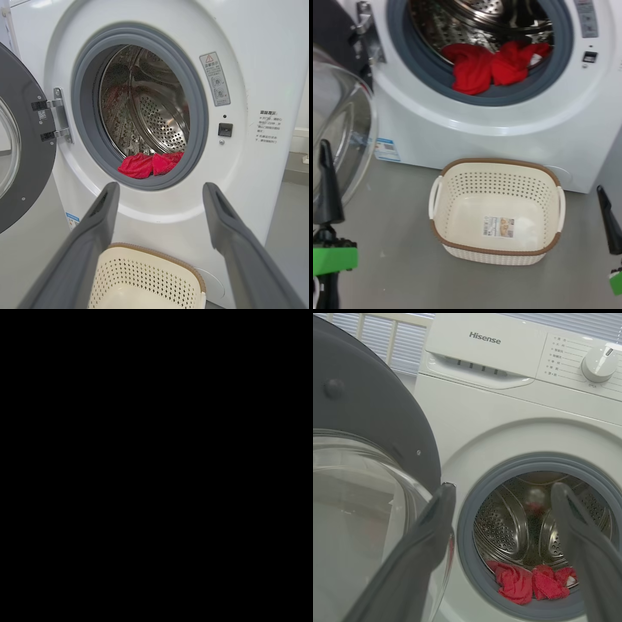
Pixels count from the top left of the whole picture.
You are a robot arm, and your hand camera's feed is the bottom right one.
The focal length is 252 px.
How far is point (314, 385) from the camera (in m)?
0.186
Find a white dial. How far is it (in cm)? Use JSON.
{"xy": [599, 365], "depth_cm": 40.0}
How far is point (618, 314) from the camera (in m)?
1.195
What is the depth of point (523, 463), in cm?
45.3
